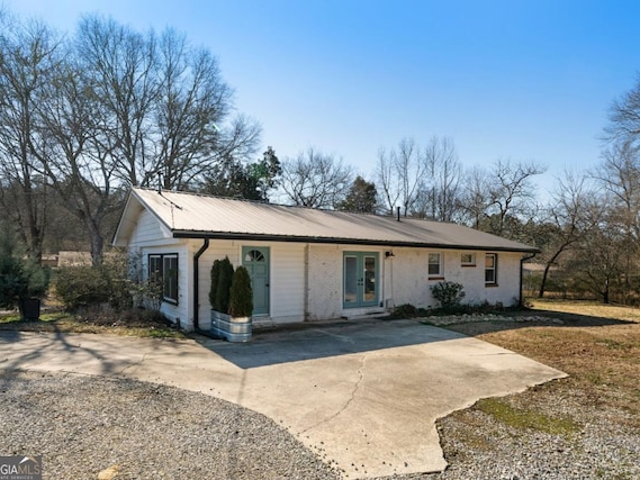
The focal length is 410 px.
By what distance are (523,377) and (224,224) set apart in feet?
22.9

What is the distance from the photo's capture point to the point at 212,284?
9391 millimetres

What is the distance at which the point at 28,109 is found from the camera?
1940 cm

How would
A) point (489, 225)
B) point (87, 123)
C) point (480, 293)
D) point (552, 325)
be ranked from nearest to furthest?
point (552, 325) → point (480, 293) → point (87, 123) → point (489, 225)

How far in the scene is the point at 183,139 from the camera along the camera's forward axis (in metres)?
23.8

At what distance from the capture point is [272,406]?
4.77 metres

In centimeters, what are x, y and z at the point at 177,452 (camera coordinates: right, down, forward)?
(-125, 186, 357)

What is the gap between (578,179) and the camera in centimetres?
2496

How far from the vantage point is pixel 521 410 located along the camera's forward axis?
186 inches

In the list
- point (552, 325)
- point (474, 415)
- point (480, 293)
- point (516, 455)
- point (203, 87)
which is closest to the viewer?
point (516, 455)

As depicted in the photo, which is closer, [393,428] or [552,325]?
[393,428]

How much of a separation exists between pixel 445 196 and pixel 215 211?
26.7 meters

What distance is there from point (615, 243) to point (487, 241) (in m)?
10.5

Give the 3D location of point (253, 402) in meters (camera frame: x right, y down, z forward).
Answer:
(-0.79, 1.95, 4.86)

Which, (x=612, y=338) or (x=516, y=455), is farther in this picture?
(x=612, y=338)

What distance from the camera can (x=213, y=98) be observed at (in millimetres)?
24363

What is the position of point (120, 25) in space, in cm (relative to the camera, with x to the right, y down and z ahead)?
(-1047, -1131, 2159)

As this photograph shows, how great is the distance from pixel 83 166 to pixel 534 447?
78.0 ft

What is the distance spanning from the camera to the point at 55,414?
4330mm

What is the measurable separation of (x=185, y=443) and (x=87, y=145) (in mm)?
21746

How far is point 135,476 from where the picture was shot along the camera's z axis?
124 inches

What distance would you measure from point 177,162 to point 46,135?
20.7 ft

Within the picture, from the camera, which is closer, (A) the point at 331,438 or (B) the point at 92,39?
(A) the point at 331,438
